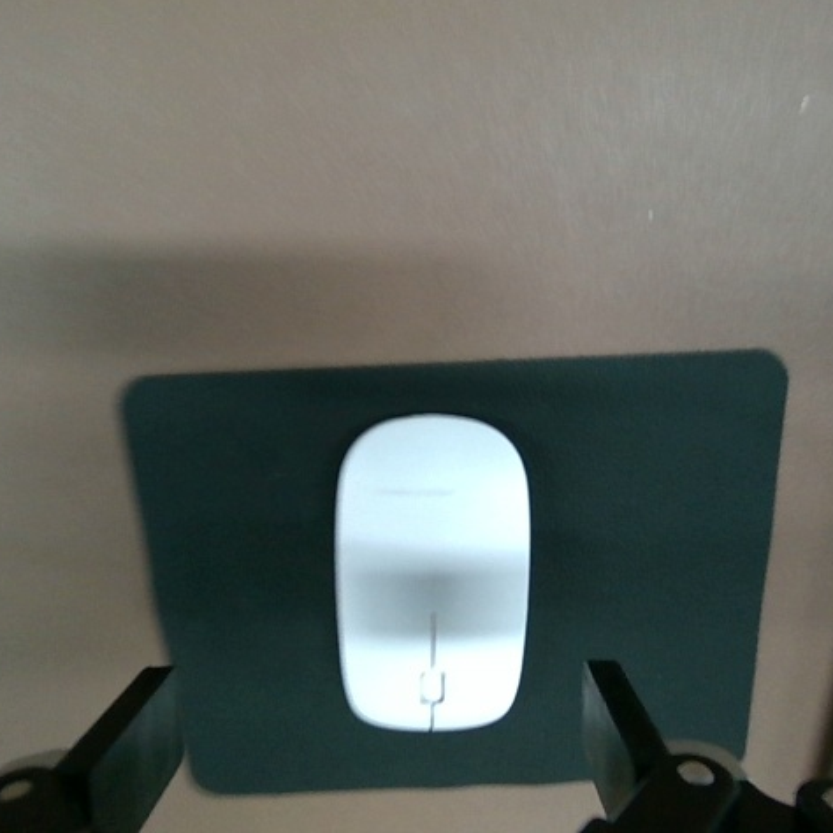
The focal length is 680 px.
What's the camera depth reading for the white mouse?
212 mm
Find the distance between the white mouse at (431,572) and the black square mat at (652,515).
74 mm
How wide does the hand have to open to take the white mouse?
61 mm
